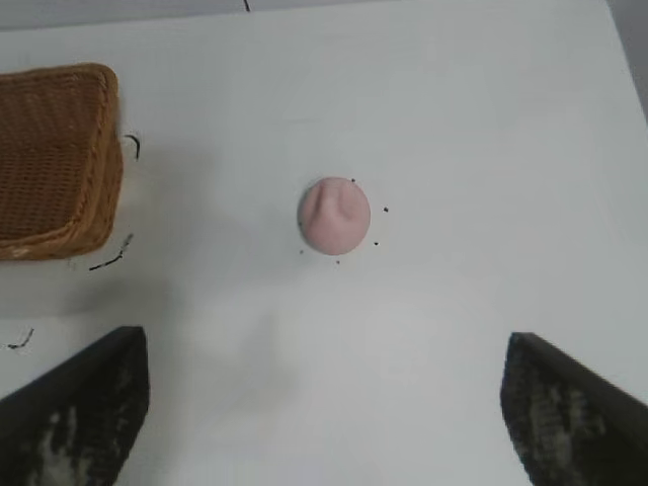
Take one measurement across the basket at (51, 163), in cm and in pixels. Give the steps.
True span ≈ 17.3 cm
Edge pixels: (61, 66), (61, 258)
Apparent span = 258 − 66 = 192 px
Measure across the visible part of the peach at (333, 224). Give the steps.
True span ≈ 6.6 cm
Edge pixels: (333, 177), (333, 255)
Apparent span = 255 − 177 = 78 px
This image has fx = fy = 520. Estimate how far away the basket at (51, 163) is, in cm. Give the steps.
Distance = focal length × true span ÷ apparent span = 520 × 17.3 ÷ 192 = 46.9 cm
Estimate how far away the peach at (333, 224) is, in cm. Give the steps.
Distance = focal length × true span ÷ apparent span = 520 × 6.6 ÷ 78 = 44.0 cm
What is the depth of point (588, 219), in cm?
44.0
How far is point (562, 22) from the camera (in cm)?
54.3
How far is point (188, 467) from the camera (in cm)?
38.5
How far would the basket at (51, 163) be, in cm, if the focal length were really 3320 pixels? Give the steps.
Distance = focal length × true span ÷ apparent span = 3320 × 17.3 ÷ 192 = 299.1 cm
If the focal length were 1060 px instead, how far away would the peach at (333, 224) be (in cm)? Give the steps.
Distance = focal length × true span ÷ apparent span = 1060 × 6.6 ÷ 78 = 89.7 cm
